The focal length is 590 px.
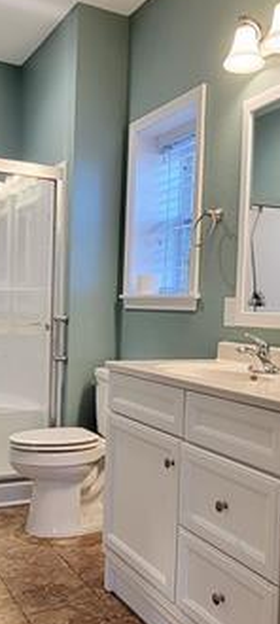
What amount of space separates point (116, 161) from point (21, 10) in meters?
0.90

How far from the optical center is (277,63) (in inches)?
82.0

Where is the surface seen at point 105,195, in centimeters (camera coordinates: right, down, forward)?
(-18, -59, 307)

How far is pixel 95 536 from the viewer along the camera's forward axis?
99.0 inches

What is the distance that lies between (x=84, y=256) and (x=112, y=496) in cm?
141

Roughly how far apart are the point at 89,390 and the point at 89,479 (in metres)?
0.54

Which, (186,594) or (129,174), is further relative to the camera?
(129,174)

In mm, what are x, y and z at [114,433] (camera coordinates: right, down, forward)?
(-87, 417, 1970)

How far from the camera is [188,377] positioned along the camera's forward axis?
163 cm

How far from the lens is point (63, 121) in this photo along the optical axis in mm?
3147

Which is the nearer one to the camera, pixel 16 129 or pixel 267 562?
pixel 267 562

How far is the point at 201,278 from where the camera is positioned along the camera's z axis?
2439mm

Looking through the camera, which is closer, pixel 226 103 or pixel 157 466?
pixel 157 466

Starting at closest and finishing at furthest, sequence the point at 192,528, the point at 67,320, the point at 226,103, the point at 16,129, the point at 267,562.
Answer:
the point at 267,562
the point at 192,528
the point at 226,103
the point at 67,320
the point at 16,129

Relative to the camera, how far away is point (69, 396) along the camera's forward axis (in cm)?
302

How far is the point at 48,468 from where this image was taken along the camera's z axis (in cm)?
239

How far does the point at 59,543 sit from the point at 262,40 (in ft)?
6.81

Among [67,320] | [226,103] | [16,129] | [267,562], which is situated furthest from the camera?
[16,129]

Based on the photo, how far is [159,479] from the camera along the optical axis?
170 centimetres

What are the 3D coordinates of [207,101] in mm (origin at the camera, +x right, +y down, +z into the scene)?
(269, -843, 2456)

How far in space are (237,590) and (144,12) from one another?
105 inches

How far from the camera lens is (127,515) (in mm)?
1869

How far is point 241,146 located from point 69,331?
1.28 metres
